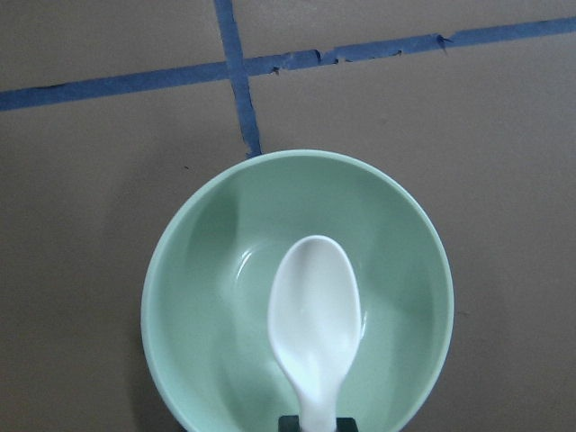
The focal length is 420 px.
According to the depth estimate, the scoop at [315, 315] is 7 inches from the camera.
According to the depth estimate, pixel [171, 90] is 9 inches from the camera.
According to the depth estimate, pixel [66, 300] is 8 inches from the camera.
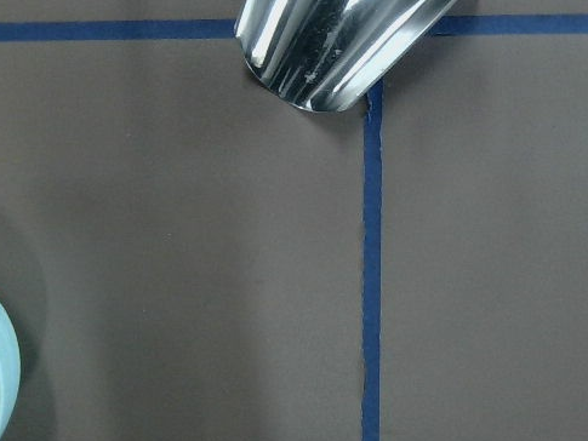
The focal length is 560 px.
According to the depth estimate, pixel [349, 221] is 12 inches from the camera.
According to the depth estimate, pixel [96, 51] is 12 inches from the camera.
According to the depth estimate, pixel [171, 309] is 13 inches from the camera.
